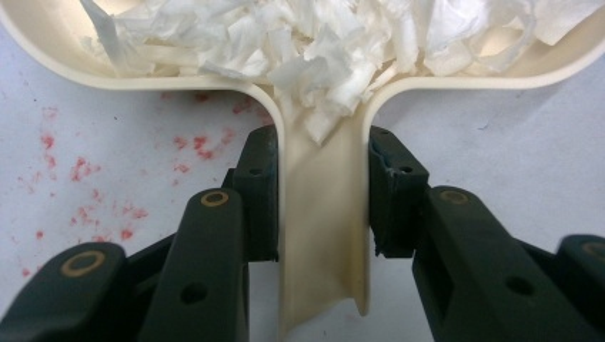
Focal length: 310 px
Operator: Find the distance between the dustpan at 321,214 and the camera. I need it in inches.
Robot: 4.0 inches
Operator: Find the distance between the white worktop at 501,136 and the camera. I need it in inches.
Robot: 4.3 inches
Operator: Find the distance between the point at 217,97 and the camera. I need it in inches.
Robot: 4.1 inches
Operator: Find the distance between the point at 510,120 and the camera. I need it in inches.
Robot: 4.3 inches
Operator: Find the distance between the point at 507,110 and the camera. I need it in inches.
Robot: 4.3 inches
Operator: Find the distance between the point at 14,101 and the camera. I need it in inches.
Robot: 4.1 inches
